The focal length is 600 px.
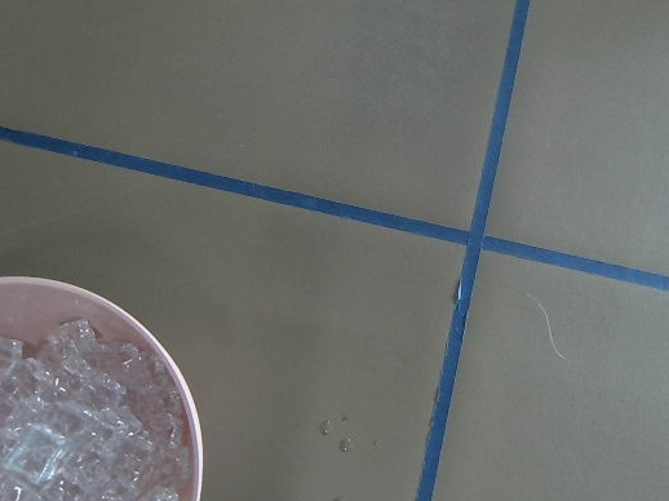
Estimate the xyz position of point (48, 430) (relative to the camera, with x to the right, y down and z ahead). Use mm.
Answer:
(-167, 106, 356)

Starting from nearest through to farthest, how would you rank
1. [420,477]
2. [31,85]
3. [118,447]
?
[118,447]
[420,477]
[31,85]

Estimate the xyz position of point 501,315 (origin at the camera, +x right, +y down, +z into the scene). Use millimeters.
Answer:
(116, 45, 409)

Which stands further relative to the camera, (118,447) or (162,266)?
(162,266)

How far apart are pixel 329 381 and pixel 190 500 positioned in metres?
0.124

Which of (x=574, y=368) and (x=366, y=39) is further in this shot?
(x=366, y=39)

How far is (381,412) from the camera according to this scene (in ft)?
1.311

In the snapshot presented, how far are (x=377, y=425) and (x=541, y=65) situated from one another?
0.287 meters

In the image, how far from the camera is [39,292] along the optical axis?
0.334 m

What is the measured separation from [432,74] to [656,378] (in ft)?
0.878

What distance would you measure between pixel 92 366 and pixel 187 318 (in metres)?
0.067

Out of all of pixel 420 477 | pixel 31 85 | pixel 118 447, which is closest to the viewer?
pixel 118 447

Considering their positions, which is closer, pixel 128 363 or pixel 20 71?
pixel 128 363

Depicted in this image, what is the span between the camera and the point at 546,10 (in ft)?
1.461

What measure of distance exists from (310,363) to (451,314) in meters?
0.102

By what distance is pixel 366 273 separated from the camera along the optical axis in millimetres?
415

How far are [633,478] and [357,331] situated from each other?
21.0cm

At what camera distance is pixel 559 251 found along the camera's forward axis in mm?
416

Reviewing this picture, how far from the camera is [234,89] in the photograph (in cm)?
43.7

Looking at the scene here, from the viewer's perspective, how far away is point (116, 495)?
35.4 cm

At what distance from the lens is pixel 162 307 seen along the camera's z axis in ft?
1.352

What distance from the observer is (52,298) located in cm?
34.1

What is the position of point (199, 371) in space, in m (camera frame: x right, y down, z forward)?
(-0.090, 0.081, 0.405)
